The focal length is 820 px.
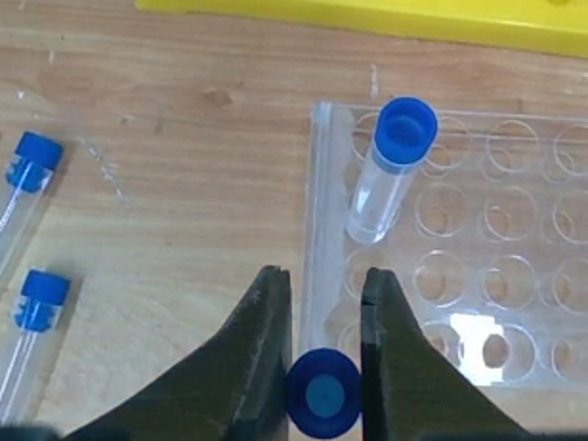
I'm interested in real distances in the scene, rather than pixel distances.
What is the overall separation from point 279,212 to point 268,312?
0.461 ft

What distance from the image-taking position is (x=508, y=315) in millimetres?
248

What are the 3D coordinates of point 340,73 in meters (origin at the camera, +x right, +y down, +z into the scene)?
(0.016, -0.048, 0.265)

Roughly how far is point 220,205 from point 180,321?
1.49 inches

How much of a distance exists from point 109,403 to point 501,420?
194mm

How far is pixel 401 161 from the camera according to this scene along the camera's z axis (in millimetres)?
177

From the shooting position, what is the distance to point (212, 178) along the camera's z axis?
0.864 feet

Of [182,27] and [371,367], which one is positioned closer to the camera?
[371,367]

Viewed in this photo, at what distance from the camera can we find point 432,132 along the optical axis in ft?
0.562

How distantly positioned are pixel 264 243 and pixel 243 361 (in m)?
0.159

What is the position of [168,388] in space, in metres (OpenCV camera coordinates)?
(-0.014, 0.019, 0.095)

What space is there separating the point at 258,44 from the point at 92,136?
0.200 feet

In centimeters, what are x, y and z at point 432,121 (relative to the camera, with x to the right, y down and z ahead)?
(3.0, -2.1, 17.1)

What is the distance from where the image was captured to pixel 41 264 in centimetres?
26.4

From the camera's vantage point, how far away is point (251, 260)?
25.9cm

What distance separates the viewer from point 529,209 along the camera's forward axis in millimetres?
252

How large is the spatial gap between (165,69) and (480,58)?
0.336 feet

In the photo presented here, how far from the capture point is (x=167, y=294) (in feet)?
0.851

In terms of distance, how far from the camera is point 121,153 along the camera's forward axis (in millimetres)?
267

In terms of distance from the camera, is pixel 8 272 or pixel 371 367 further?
pixel 8 272

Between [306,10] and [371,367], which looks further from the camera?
[306,10]
